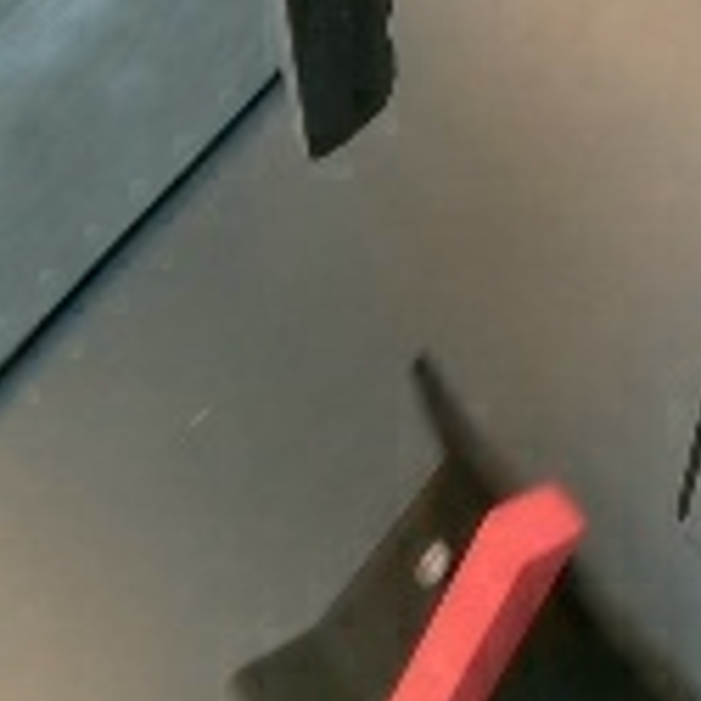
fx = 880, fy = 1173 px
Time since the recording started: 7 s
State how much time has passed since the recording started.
7 s
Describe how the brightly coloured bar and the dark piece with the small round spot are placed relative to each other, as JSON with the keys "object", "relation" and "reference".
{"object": "red-pink bar", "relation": "next to", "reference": "dark piece with a small round light spot"}
Which has the larger depth value, the surface at 524,513 or the surface at 339,322?
Probably the surface at 339,322.
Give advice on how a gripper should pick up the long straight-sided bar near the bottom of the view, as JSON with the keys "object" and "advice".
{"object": "red-pink bar", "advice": "Line the jaws up with its two long sides, close gently, and avoid knocking the dark piece beside it."}
distance from camera to the pink block at pixel 457,670? [cm]
It's roughly 24.7 centimetres from the lens.
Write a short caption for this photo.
Red-pink bar beside a dark piece on a grey surface
